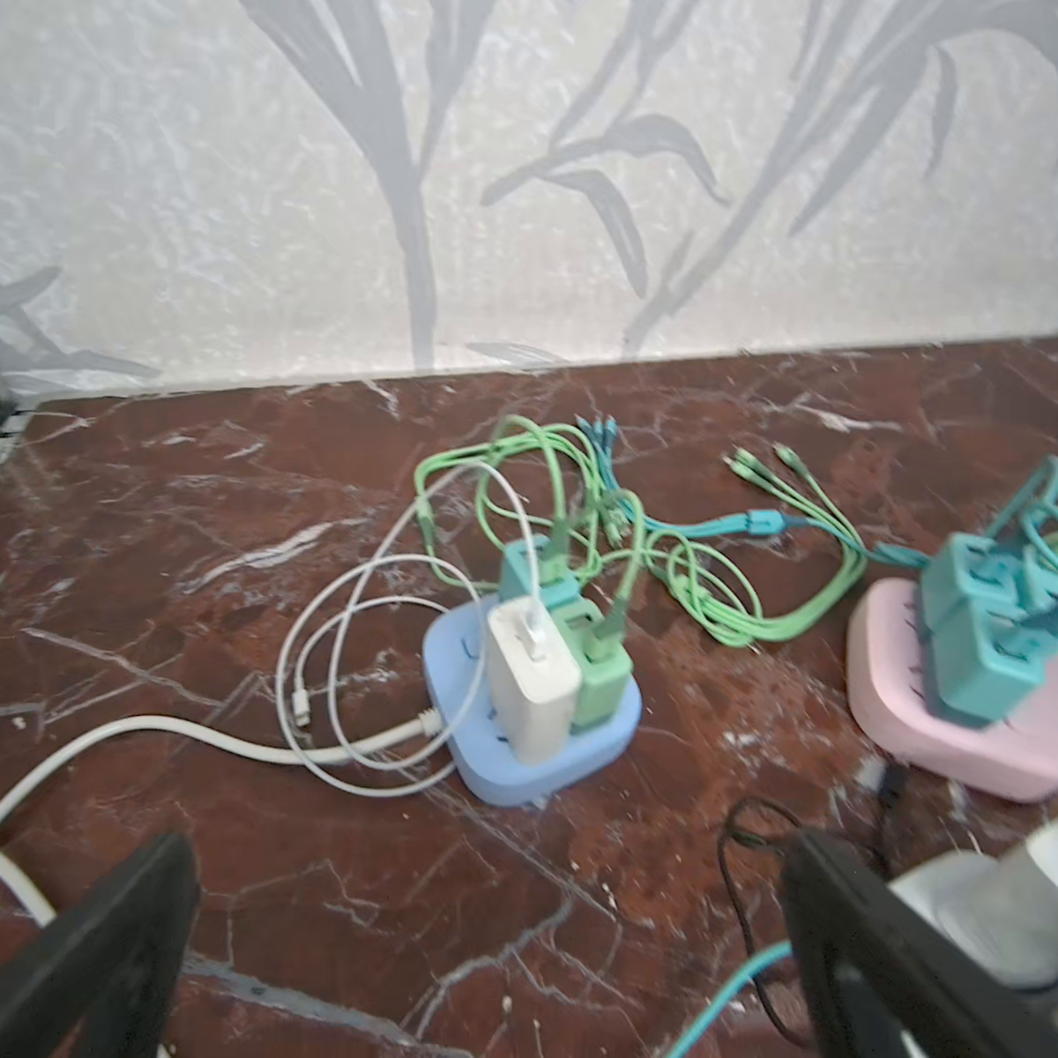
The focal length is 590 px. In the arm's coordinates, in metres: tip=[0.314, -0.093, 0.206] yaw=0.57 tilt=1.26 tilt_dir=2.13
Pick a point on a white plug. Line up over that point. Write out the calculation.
White plug: at (529, 663)
Where the gripper would land: (471, 1052)
Gap right in the image ≈ 0.022 m
Gap up in the image ≈ 0.105 m
Image right, in the arm's axes = (cos(yaw), sin(yaw)) = (cos(0.57), sin(0.57)) = (0.842, 0.540)
Image up, in the arm's axes = (-sin(yaw), cos(yaw)) = (-0.540, 0.842)
Move = gap right × image right + gap up × image up = 0.022 × (0.842, 0.540) + 0.105 × (-0.540, 0.842) = (-0.038, 0.100) m
Target = tip + move = (0.314, -0.093) + (-0.038, 0.100) = (0.276, 0.007) m
Distance to move = √((-0.038)² + 0.100²) = 0.107 m
Lined up already (within 0.02 m)? 0.107 ≥ 0.02, so no
